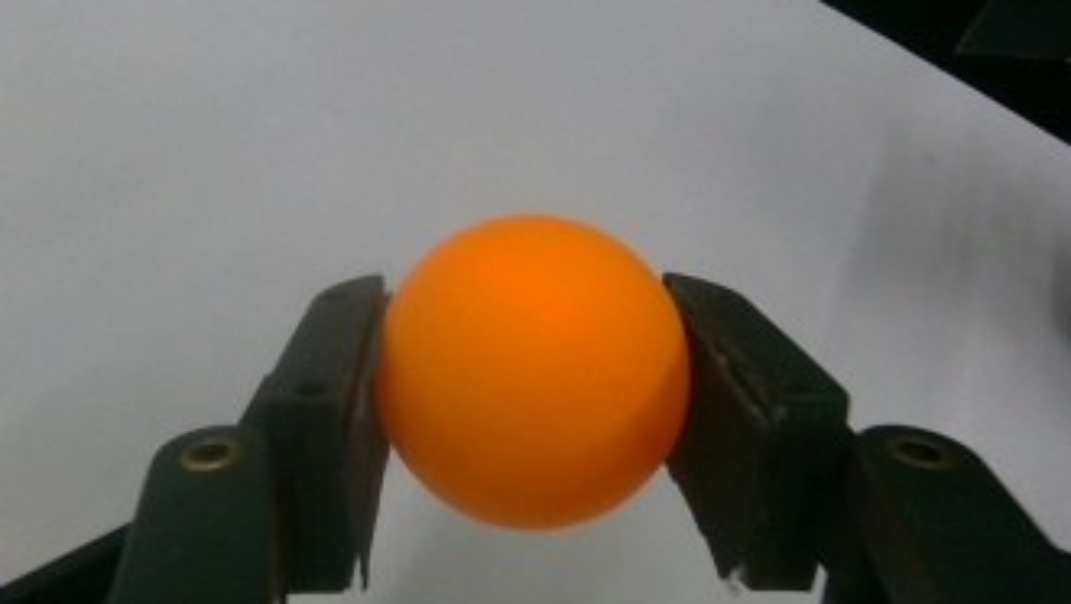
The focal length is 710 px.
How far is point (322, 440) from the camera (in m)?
0.066
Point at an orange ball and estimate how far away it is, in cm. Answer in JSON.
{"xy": [533, 365], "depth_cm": 6.7}
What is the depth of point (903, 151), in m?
0.315
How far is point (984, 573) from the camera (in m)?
0.052
